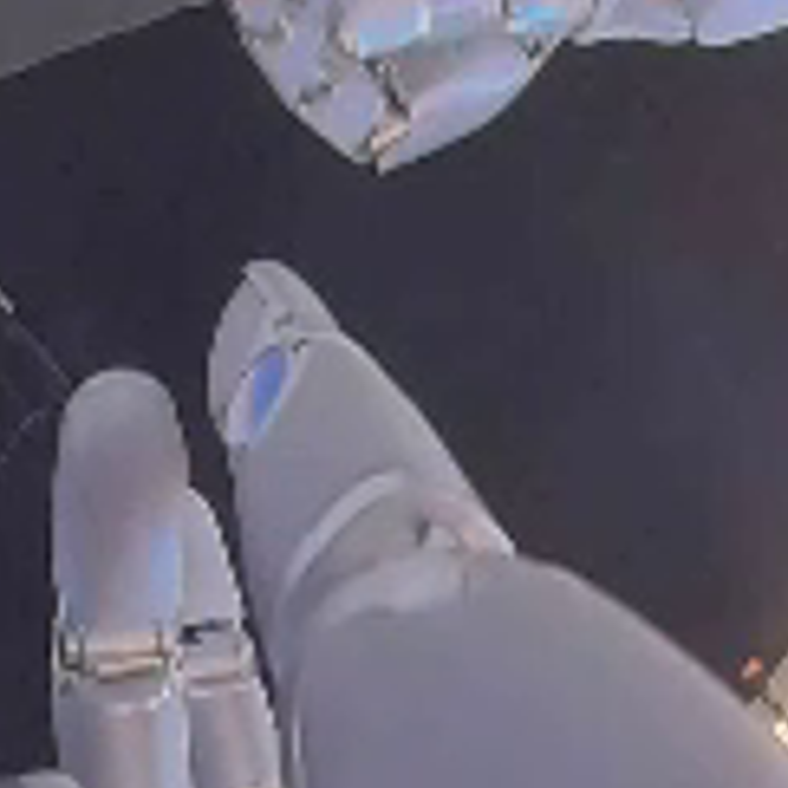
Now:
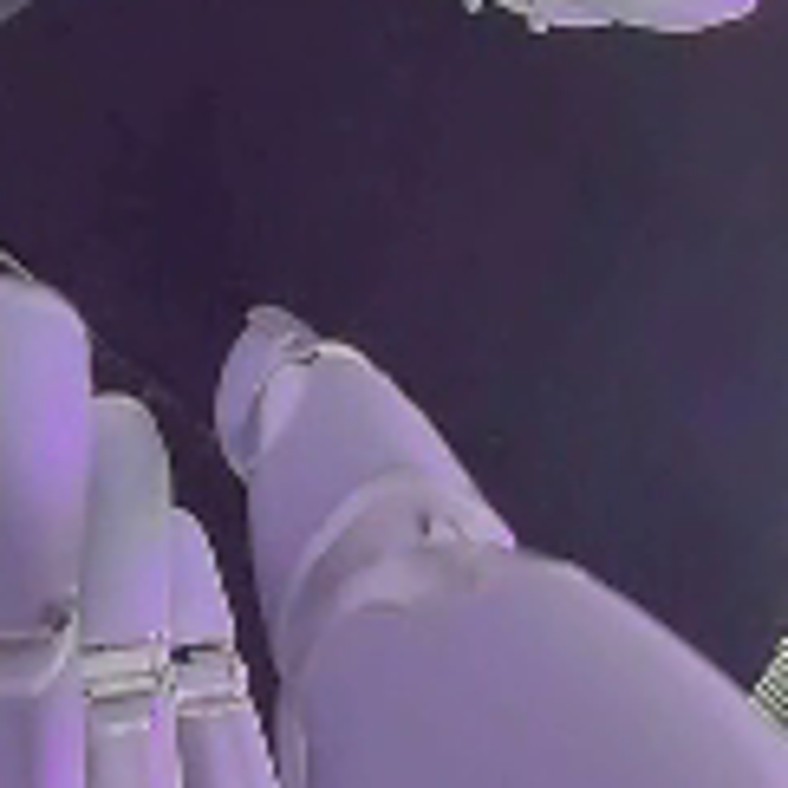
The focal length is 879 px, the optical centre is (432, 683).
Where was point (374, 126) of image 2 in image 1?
[350, 233]
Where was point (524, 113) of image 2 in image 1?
[492, 248]
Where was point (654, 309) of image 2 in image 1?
[593, 454]
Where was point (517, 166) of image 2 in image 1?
[480, 296]
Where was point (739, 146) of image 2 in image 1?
[691, 313]
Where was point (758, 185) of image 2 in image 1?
[706, 353]
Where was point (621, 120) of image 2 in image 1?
[583, 270]
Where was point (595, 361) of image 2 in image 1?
[532, 493]
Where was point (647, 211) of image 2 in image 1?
[598, 360]
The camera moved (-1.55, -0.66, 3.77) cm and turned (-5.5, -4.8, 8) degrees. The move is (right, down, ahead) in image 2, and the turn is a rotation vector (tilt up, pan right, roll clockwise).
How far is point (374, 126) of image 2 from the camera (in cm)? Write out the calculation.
Same point in image 1: (350, 233)
Lens distortion: too large to triangulate
Estimated depth ≈ 92.0 cm
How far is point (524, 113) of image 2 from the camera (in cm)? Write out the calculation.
Same point in image 1: (492, 248)
Lens distortion: too large to triangulate
Estimated depth ≈ 93.1 cm
